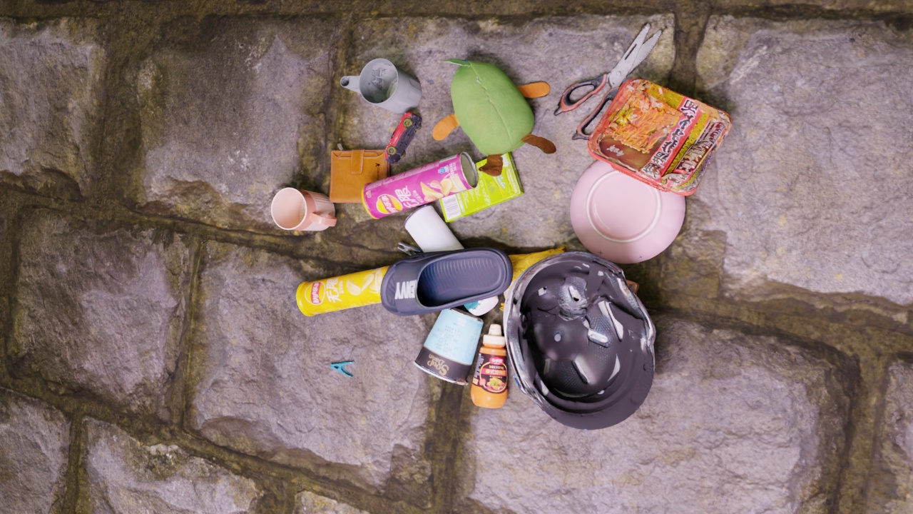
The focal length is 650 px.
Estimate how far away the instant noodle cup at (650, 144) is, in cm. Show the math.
Opposite edges: (605, 110), (709, 158)
Physical span across the view ≈ 18.3 cm
Span in pixels = √((709 - 605)² + (158 - 110)²) = 115 px
Depth = focal length × physical span / span in pixels = 650 × 18.3 / 115 = 103.4 cm
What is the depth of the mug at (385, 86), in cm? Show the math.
Opposite edges: (340, 80), (421, 97)
Physical span across the view ≈ 15.8 cm
Span in pixels = √((421 - 340)² + (97 - 80)²) = 83 px
Depth = focal length × physical span / span in pixels = 650 × 15.8 / 83 = 123.7 cm
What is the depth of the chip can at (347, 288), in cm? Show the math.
Opposite edges: (295, 300), (381, 283)
Physical span across the view ≈ 17.4 cm
Span in pixels = √((381 - 295)² + (300 - 283)²) = 88 px
Depth = focal length × physical span / span in pixels = 650 × 17.4 / 88 = 128.5 cm
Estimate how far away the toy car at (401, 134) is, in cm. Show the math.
Opposite edges: (416, 113), (387, 161)
Physical span across the view ≈ 10.8 cm
Span in pixels = √((416 - 387)² + (161 - 113)²) = 56 px
Depth = focal length × physical span / span in pixels = 650 × 10.8 / 56 = 125.4 cm
